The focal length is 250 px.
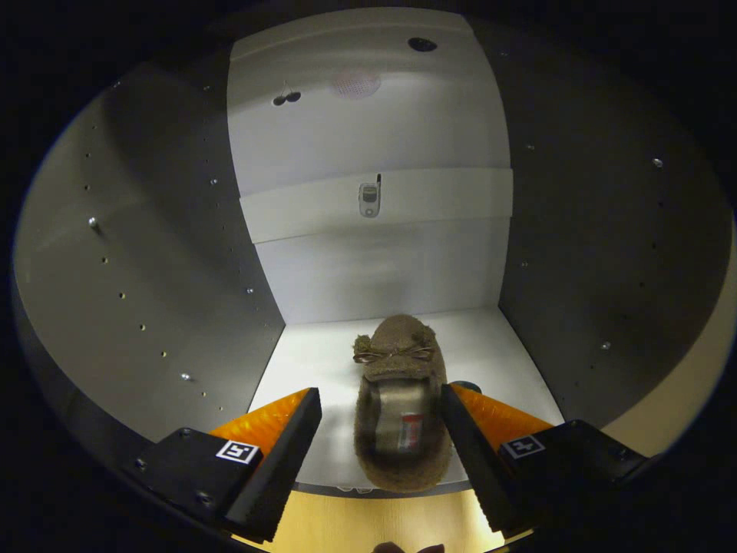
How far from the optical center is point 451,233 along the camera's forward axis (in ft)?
0.956

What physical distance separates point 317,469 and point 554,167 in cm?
38.0

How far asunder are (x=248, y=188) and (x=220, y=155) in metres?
0.064

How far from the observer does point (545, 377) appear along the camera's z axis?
0.206m

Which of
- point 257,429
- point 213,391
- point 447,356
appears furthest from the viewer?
point 447,356

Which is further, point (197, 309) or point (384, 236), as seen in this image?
point (384, 236)

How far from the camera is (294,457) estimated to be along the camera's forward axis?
7.9 cm

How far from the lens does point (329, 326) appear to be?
35.3 cm

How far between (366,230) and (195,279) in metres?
0.199

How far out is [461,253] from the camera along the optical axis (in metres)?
0.304

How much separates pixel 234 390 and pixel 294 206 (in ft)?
0.820

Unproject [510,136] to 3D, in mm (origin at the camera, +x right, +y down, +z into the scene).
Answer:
(163, -192, 216)

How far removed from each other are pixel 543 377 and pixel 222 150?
1.577 feet

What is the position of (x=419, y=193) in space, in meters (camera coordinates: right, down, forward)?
(0.057, -0.109, 0.269)

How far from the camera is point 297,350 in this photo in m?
0.312

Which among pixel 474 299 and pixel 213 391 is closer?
pixel 213 391

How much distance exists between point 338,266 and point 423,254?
0.108 m

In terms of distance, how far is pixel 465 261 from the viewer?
31.0 cm

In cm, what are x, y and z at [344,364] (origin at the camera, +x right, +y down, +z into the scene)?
(-2.9, 11.9, 28.0)

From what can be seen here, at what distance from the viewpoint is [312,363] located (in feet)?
0.938

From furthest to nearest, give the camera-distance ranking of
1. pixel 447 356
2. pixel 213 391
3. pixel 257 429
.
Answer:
pixel 447 356, pixel 213 391, pixel 257 429

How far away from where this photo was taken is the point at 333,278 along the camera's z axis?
1.079 ft

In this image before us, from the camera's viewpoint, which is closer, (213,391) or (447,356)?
(213,391)
